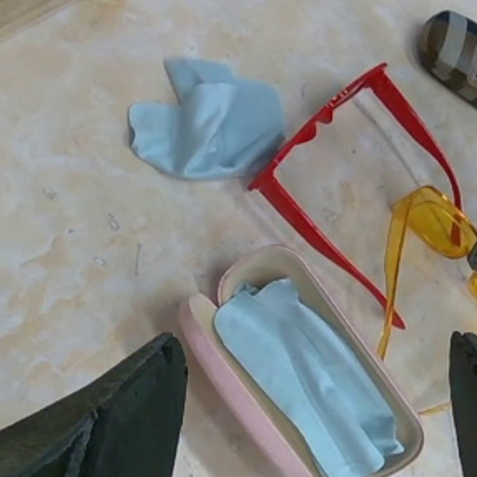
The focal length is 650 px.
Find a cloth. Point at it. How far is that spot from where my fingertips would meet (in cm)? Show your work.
Where the fingertips would meet: pixel (318, 350), depth: about 14.9 cm
Cloth: pixel (299, 361), depth: about 39.4 cm
Ahead = object depth - fingertip depth = 39.4 - 14.9 = 24.5 cm
Right of the fingertips: about -1.0 cm
Down from the fingertips: about 3.8 cm
Total distance = sqrt(ahead^2 + right^2 + down^2) = sqrt(24.5^2 + (-1.0)^2 + 3.8^2) = 24.8 cm
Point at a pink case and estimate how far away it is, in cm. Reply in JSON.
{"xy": [275, 432], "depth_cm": 33.6}
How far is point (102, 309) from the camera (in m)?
0.36
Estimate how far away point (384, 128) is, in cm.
51.9
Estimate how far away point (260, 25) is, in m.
0.48
